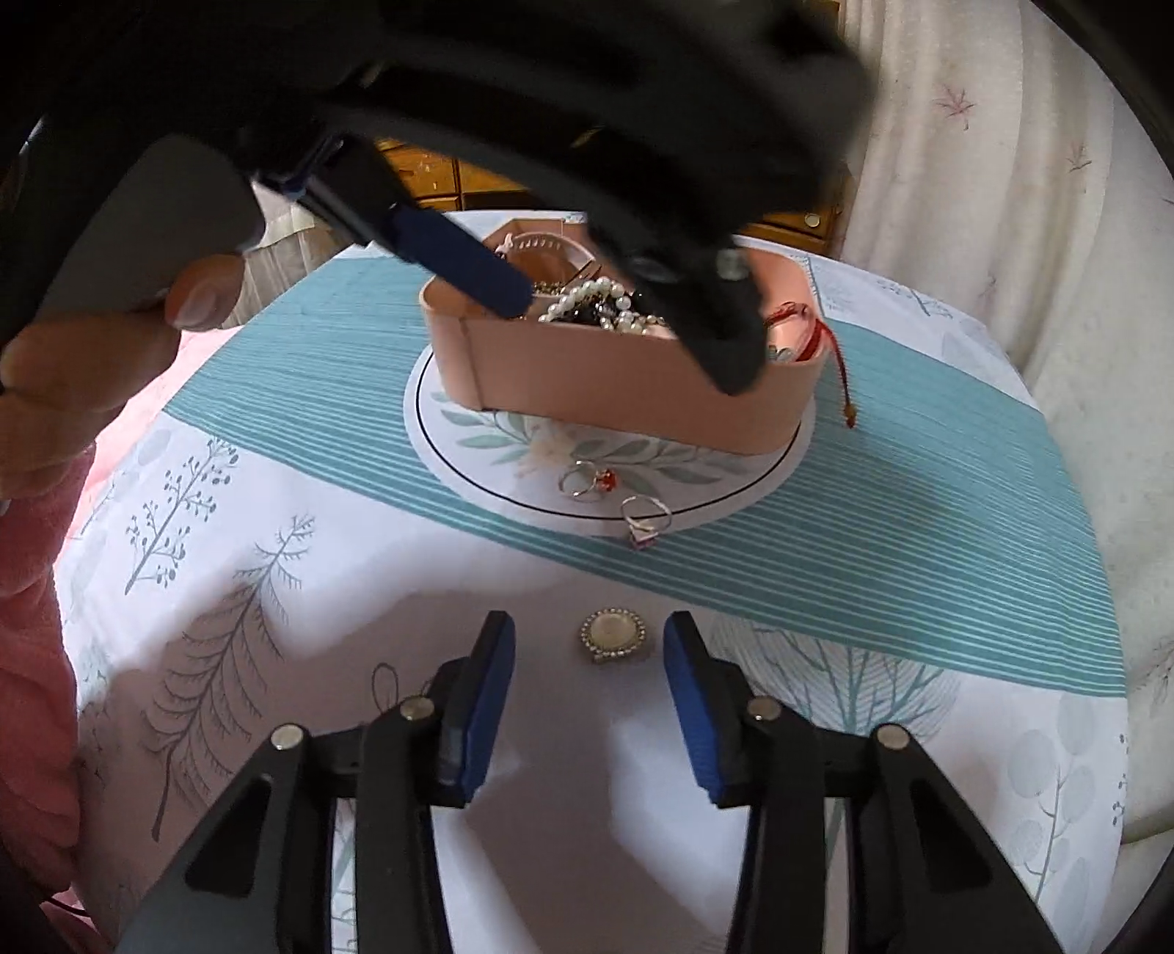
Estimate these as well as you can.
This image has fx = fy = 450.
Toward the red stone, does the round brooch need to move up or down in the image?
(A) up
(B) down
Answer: (A)
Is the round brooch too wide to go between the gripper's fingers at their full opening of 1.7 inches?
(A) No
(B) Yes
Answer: (A)
